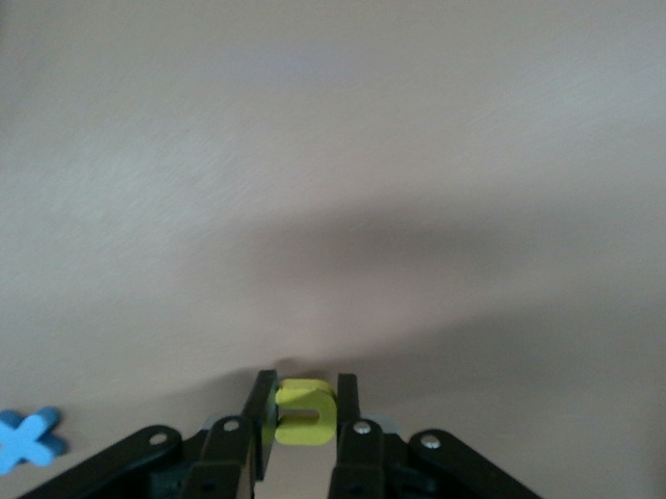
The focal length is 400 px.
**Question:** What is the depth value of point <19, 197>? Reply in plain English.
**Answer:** About 159mm from the camera.

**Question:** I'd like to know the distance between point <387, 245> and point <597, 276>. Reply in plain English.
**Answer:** Looks like 93mm.

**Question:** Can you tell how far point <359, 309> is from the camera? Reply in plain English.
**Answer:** It's 170mm away.

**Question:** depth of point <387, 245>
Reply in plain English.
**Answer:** Estimated at 167mm.

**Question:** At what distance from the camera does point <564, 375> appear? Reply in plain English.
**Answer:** About 177mm.

